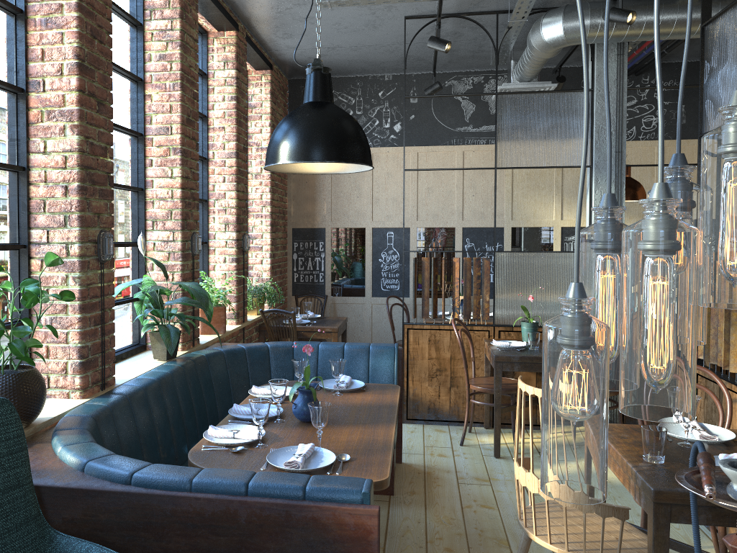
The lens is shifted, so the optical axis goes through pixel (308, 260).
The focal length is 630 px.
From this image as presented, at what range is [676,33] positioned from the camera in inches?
169

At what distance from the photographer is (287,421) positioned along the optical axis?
3013mm

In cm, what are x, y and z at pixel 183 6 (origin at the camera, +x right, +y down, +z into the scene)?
(-78, -159, 397)

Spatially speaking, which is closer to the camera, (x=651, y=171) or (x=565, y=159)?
(x=565, y=159)

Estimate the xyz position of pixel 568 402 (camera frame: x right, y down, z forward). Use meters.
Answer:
(0.32, 0.17, 0.77)

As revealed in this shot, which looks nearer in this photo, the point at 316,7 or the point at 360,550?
the point at 360,550

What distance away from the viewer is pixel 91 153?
2860 mm

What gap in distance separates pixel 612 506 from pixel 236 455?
1.37 meters

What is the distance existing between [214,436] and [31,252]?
45.3 inches

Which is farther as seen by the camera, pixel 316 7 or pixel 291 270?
pixel 291 270

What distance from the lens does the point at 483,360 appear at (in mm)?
5118

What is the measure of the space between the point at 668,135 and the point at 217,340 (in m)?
5.04

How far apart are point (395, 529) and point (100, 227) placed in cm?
216

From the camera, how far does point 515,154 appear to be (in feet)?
16.6

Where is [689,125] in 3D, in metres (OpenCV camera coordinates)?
(3.86, -1.36, 6.42)

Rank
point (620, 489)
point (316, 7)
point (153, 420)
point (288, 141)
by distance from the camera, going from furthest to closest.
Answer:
point (316, 7)
point (620, 489)
point (153, 420)
point (288, 141)

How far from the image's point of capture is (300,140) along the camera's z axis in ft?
9.19

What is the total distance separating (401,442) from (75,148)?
112 inches

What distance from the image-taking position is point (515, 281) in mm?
5080

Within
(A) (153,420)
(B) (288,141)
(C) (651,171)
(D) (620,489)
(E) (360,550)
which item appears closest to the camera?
(E) (360,550)

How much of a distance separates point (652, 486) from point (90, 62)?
9.07 ft

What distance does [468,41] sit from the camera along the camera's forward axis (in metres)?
5.78

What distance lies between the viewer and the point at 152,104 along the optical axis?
3.98 m
